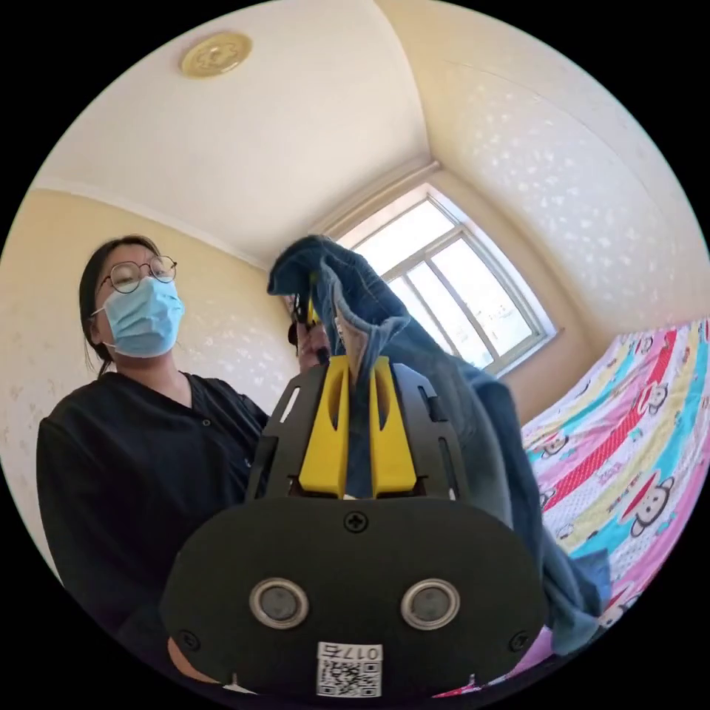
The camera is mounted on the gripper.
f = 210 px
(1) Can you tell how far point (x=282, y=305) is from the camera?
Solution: 198.5 centimetres.
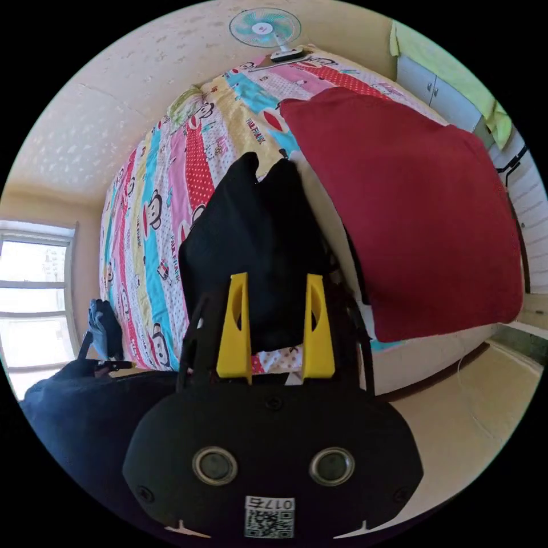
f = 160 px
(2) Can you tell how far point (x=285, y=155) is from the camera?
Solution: 29.1 centimetres.
